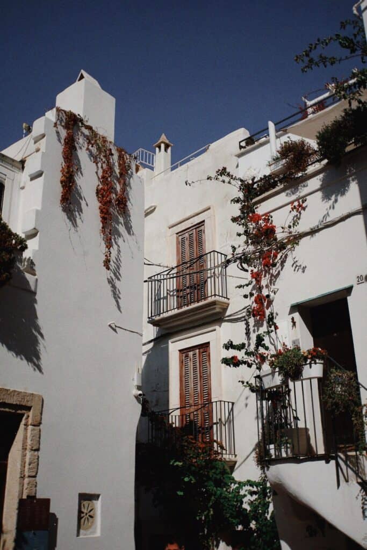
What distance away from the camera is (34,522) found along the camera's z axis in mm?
8008

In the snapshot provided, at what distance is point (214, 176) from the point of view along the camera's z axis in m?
14.6

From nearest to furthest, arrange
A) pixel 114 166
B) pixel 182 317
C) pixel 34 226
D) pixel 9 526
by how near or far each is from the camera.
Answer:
pixel 9 526
pixel 34 226
pixel 114 166
pixel 182 317

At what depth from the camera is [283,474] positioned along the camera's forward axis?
31.2ft

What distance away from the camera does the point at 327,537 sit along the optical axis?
407 inches

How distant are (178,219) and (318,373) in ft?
22.1

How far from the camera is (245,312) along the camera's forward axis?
12.9 m

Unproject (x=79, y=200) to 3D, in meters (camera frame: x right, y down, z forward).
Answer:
(-1.67, -1.20, 10.28)

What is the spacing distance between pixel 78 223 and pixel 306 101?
20.5 feet

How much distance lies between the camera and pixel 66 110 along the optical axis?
414 inches

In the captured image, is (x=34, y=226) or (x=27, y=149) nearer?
(x=34, y=226)

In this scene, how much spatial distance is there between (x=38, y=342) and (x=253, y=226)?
5.72 meters

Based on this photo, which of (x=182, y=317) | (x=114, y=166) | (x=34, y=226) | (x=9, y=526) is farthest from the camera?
(x=182, y=317)

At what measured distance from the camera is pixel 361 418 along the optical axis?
9.57 meters

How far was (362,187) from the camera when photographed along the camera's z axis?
1122cm

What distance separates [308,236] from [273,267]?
37.3 inches

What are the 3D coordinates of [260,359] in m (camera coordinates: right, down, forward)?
(1.43, 1.58, 11.95)

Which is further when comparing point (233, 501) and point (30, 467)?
point (233, 501)

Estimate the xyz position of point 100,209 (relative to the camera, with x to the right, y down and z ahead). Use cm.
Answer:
(-137, -108, 1057)

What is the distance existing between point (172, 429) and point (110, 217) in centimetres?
458

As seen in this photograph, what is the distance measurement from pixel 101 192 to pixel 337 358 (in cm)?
547

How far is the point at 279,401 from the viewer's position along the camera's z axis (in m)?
10.7

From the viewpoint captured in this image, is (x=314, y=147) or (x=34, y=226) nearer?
(x=34, y=226)
